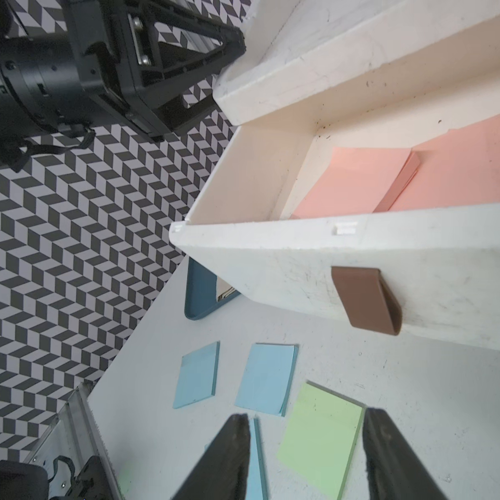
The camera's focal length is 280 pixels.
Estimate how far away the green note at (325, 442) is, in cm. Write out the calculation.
True size: about 7.4 cm
Endpoints: (286, 429), (353, 452)
Size in pixels = sqrt((353 - 286)^2 + (452 - 429)^2) = 71 px
Depth = focal length * true size / size in pixels = 280 * 7.4 / 71 = 29.2 cm
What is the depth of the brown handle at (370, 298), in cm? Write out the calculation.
True size: about 2.1 cm
Endpoints: (344, 309), (390, 290)
Size in pixels = sqrt((390 - 344)^2 + (309 - 290)^2) = 50 px
Depth = focal length * true size / size in pixels = 280 * 2.1 / 50 = 11.8 cm
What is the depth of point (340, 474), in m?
0.26
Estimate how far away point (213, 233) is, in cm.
14.9
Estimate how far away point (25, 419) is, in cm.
54.7
